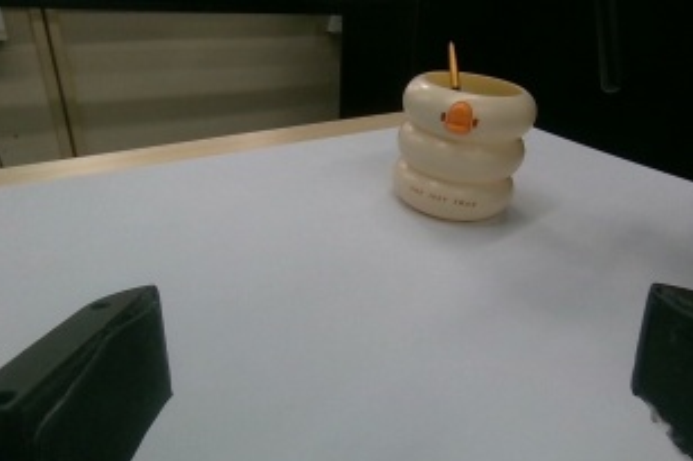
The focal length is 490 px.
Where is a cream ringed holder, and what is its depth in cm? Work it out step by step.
Position in the image: (460, 149)
Opposite edges: (400, 139), (523, 154)
Span in pixels = sqrt((523 - 400)^2 + (154 - 139)^2) = 124 px
Physical span: about 9.5 cm
Depth = focal length * physical span / span in pixels = 490 * 9.5 / 124 = 37.5 cm
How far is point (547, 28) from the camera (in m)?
1.13
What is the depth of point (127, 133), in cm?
148.0
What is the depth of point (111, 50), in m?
1.35
